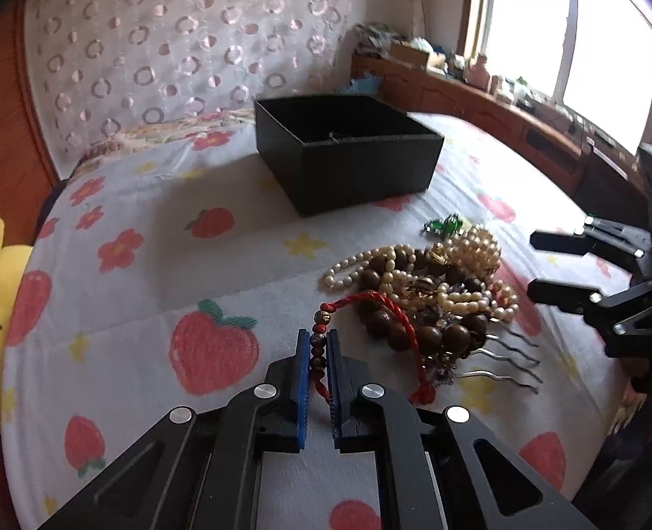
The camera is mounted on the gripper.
range to the open black square cardboard box seen at (x=363, y=167) (inches) = 7.2
depth at the strawberry-and-flower printed bedsheet seen at (x=141, y=288) (inches) = 5.7
Distance (the small green stone brooch seen at (x=446, y=225), the open black square cardboard box seen at (x=363, y=167)) (inches) = 3.0
depth to the small green stone brooch seen at (x=446, y=225) (inches) = 7.7
distance camera to the wavy metal hair comb seen at (x=490, y=374) (inches) = 4.9
the wavy metal hair comb seen at (x=490, y=374) → the strawberry-and-flower printed bedsheet seen at (x=141, y=288) length (inches) = 8.4
estimated depth of the surface at (x=402, y=99) (inches) = 61.3
